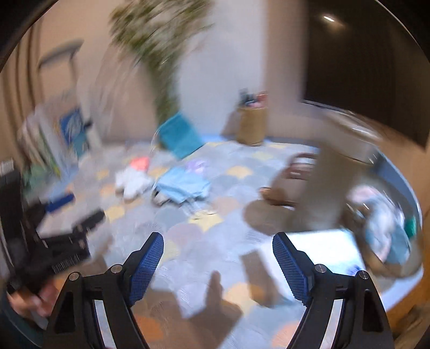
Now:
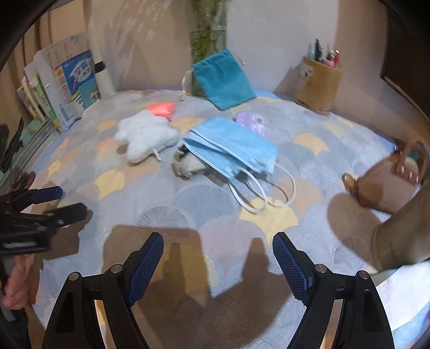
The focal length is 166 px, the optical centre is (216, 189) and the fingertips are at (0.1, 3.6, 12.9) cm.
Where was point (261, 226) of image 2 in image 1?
[200, 225]
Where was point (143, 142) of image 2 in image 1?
[133, 188]
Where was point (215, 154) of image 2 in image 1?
[173, 191]
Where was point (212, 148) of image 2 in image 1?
[171, 188]
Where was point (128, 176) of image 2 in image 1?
[126, 208]
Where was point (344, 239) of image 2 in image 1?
[256, 226]
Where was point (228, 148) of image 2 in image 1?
[180, 187]
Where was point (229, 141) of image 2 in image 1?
[180, 182]
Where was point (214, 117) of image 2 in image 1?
[173, 167]
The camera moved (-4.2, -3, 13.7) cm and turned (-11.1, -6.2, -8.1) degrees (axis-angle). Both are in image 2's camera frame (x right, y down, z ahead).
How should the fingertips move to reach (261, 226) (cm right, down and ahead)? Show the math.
Same point in image 1: (200, 225)
Lens distortion: too large to triangulate
Depth by eye ≈ 14.2 cm
Right of the camera ≈ 4.0 cm
Down from the camera ≈ 3.2 cm
From the fingertips = (right, down, depth) - fingertips = (4.0, 3.2, 14.2) - (0.1, 3.6, 12.9) = (3.9, -0.4, 1.3) cm
Between the fingers? maybe
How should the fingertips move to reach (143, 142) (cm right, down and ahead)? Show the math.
Same point in image 1: (133, 188)
Lens distortion: too large to triangulate
Depth by eye ≈ 18.2 cm
Right of the camera ≈ -8.9 cm
Down from the camera ≈ -5.8 cm
From the fingertips = (right, down, depth) - fingertips = (-8.9, -5.8, 18.2) - (0.1, 3.6, 12.9) = (-9.0, -9.4, 5.3) cm
Between the fingers? no
